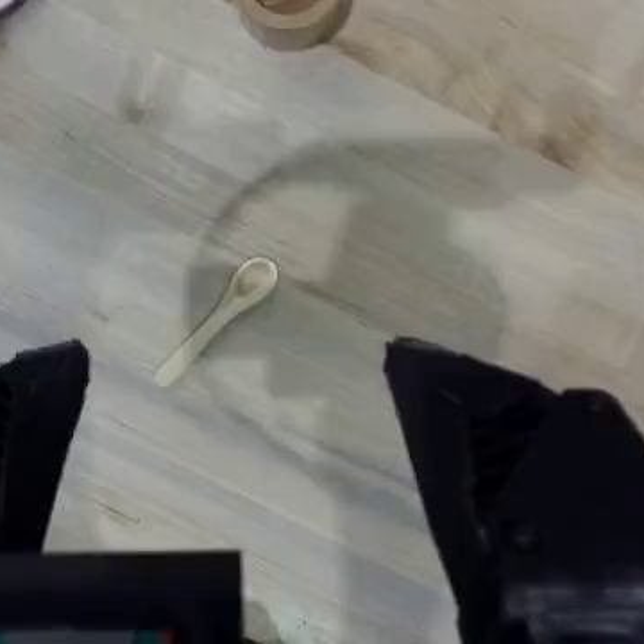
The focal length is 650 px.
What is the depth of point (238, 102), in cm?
39.6
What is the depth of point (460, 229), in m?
0.400
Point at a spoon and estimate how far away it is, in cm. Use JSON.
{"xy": [249, 288], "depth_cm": 41.8}
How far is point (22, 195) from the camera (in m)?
0.418
